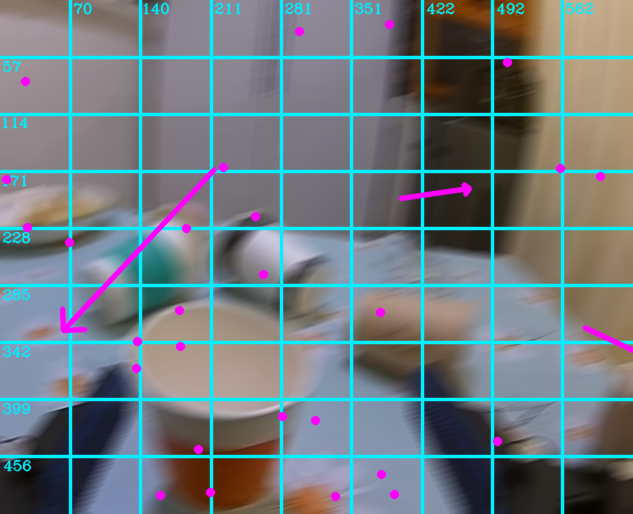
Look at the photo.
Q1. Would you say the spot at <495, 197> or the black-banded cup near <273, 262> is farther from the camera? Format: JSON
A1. {"value": "spot at <495, 197>"}

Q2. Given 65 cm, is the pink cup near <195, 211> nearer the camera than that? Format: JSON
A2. {"value": true}

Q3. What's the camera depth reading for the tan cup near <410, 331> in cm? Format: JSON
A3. {"value_cm": 27.3}

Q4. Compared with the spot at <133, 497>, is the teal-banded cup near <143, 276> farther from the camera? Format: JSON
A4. {"value": true}

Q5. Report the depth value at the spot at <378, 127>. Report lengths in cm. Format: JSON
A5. {"value_cm": 158.2}

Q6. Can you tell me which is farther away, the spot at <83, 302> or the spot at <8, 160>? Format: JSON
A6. {"value": "spot at <8, 160>"}

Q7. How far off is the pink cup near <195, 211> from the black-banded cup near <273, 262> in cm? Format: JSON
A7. {"value_cm": 12.5}

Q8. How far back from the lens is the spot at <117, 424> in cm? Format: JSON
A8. {"value_cm": 9.2}

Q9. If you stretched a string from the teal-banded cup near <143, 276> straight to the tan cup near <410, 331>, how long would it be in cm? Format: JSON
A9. {"value_cm": 20.9}

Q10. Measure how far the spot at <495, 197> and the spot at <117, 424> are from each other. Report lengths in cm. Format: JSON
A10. {"value_cm": 126.5}

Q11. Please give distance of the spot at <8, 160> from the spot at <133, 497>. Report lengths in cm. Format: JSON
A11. {"value_cm": 93.3}

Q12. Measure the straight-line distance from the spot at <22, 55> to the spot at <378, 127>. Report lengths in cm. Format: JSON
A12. {"value_cm": 131.8}

